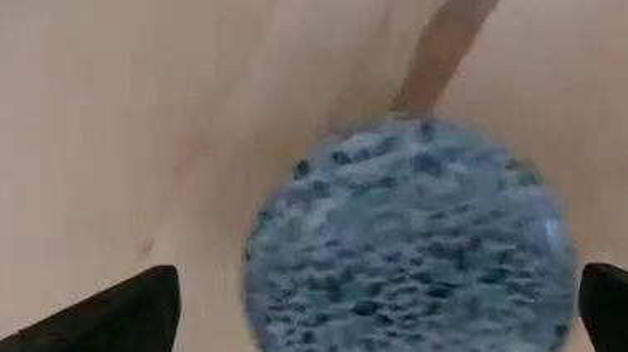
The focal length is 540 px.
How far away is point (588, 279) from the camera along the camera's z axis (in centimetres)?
10.0

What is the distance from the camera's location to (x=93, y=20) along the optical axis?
13.1cm

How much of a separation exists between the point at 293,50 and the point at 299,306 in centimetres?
6.2

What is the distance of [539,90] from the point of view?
0.12 meters

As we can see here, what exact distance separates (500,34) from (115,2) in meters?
0.09

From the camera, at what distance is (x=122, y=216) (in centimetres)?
13.9

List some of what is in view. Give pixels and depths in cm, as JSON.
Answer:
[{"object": "small blue-speckled bowl", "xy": [407, 278], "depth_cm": 9.2}]

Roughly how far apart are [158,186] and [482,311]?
84 mm

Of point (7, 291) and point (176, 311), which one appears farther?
point (7, 291)

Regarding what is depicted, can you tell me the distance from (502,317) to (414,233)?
0.02 metres

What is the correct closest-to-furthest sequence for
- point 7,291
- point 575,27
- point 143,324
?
1. point 143,324
2. point 575,27
3. point 7,291

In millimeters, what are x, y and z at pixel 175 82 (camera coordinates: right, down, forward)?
(-33, -22, 132)

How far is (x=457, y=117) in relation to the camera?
12.7 centimetres

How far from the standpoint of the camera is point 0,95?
136mm

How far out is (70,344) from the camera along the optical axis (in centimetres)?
7.0

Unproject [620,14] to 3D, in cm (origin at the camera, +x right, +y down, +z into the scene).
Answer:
(7.0, -3.7, 12.0)

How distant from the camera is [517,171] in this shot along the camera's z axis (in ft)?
0.30

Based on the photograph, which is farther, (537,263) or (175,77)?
(175,77)
